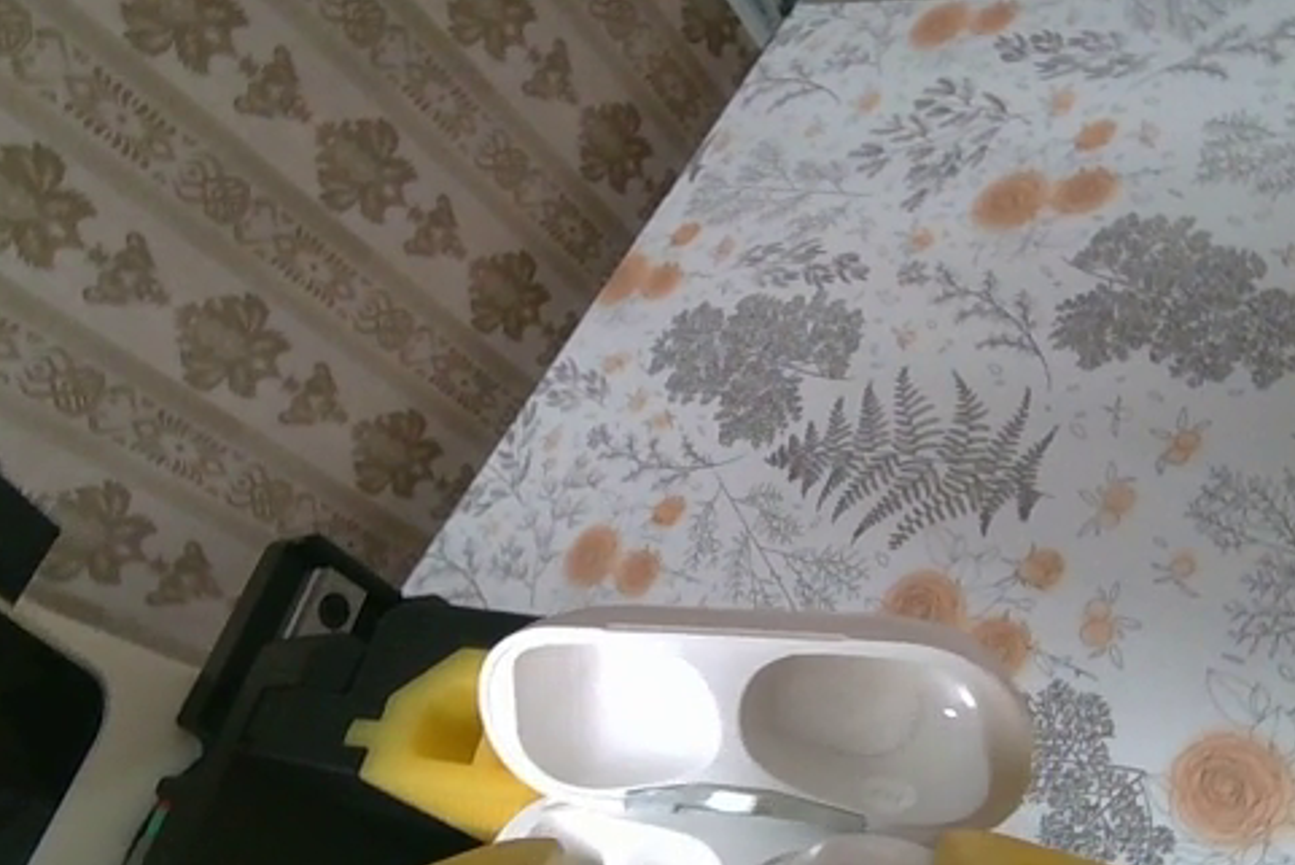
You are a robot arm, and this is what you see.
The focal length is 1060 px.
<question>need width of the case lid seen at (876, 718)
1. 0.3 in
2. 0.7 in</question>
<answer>2</answer>
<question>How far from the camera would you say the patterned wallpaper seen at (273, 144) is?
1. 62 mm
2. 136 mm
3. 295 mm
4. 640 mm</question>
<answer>4</answer>
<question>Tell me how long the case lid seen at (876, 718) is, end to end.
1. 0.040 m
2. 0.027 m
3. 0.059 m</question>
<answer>3</answer>
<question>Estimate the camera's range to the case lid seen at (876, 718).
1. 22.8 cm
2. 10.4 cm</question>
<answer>2</answer>
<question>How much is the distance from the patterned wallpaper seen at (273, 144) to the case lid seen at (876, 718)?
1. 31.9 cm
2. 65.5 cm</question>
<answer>2</answer>
